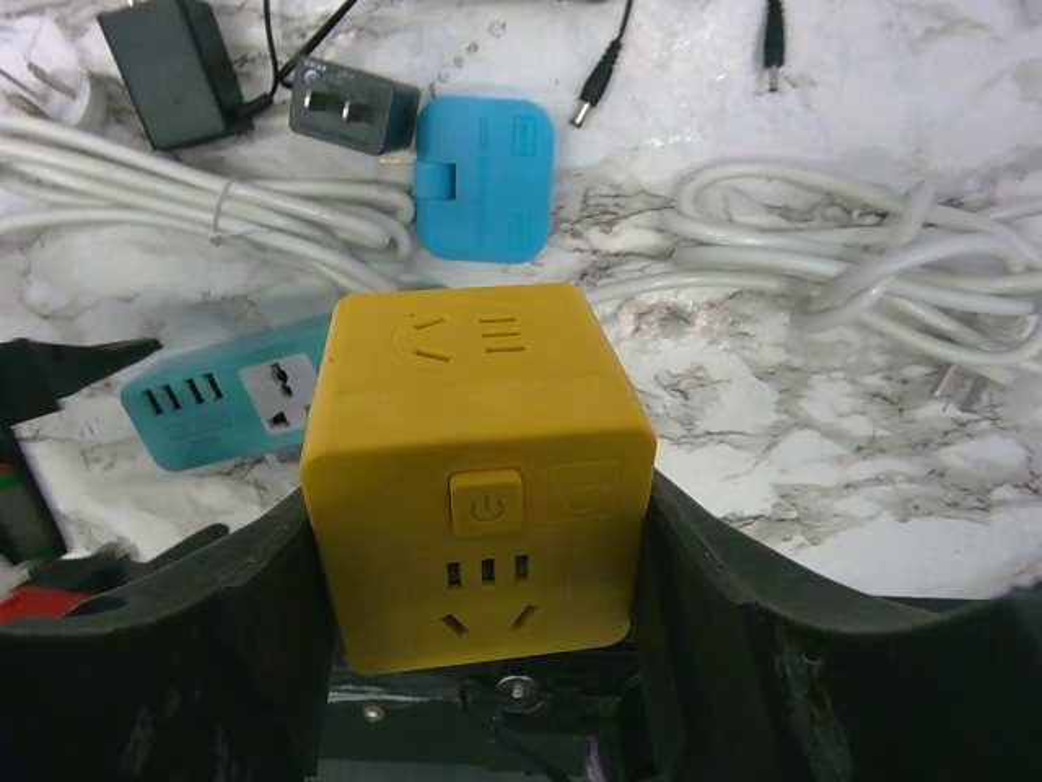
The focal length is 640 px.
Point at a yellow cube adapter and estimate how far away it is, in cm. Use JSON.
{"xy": [479, 463], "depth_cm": 10.4}
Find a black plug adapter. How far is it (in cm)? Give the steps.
Position in the image: (165, 41)
Opposite edges: (127, 89), (226, 53)
Apparent size = sqrt((226 - 127)^2 + (89 - 53)^2) = 105 px
Actual size ≈ 4.0 cm
Distance = focal length * actual size / apparent size = 640 * 4.0 / 105 = 24.4 cm
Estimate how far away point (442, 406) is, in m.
0.108
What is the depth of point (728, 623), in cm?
7.9
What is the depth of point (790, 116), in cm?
26.1
